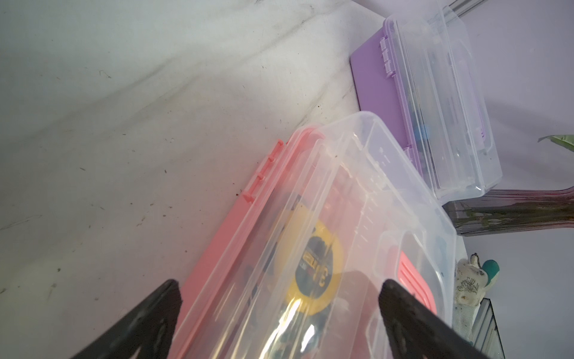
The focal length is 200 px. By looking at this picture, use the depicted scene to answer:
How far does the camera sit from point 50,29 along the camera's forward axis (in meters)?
0.14

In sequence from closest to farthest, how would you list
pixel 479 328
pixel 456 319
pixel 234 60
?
pixel 234 60, pixel 456 319, pixel 479 328

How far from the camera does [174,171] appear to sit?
0.17 meters

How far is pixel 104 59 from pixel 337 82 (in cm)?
28.6

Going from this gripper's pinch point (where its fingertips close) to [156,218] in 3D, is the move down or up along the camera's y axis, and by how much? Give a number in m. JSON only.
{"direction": "up", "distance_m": 0.020}

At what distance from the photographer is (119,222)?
0.473 ft

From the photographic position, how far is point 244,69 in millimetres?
225

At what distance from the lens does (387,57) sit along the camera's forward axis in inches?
11.69

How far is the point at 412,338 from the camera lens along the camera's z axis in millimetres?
74

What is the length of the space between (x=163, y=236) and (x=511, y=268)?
2.627 feet

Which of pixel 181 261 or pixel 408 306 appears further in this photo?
pixel 181 261

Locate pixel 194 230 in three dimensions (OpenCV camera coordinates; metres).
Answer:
(-0.076, 0.043, 0.171)

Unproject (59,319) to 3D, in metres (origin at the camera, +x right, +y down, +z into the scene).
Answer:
(-0.136, 0.081, 0.122)

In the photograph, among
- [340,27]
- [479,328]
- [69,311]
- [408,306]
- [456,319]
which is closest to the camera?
[408,306]

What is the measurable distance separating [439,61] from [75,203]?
1.420 ft

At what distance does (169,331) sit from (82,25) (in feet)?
0.68

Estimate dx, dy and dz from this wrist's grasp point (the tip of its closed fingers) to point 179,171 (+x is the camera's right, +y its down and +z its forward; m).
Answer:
(-0.089, -0.055, 0.076)

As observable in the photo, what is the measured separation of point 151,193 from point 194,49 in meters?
0.13

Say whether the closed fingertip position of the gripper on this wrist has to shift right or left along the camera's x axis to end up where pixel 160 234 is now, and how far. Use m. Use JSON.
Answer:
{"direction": "left", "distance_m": 0.096}

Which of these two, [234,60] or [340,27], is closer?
[234,60]

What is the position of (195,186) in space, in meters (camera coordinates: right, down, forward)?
(-0.077, 0.008, 0.177)

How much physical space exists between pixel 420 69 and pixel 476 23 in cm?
41.4

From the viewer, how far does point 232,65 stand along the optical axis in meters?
0.22

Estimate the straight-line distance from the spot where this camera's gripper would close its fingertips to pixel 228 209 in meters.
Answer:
0.11

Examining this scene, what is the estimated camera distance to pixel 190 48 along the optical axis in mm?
194

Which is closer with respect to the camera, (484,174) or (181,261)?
(181,261)

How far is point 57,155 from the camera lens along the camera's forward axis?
0.431 feet
